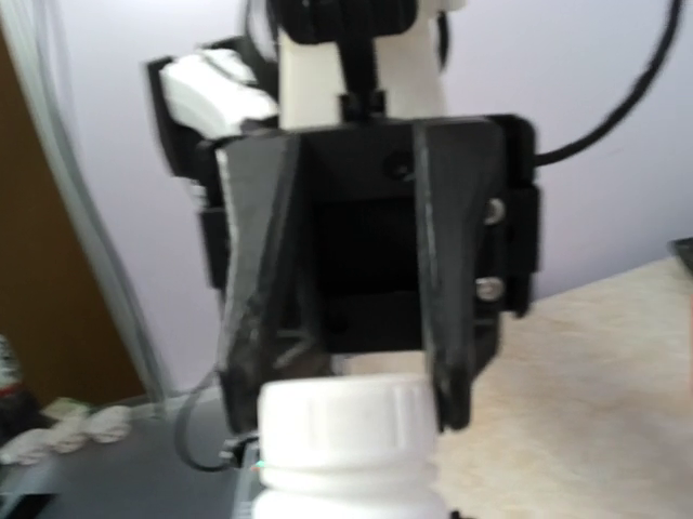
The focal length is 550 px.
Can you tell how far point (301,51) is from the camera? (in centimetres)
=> 15.7cm
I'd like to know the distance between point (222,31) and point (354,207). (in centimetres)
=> 64.4cm
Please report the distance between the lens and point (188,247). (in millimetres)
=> 789mm
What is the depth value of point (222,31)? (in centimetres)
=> 70.0cm
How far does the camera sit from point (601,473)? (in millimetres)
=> 455mm
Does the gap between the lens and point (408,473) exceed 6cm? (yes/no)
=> yes
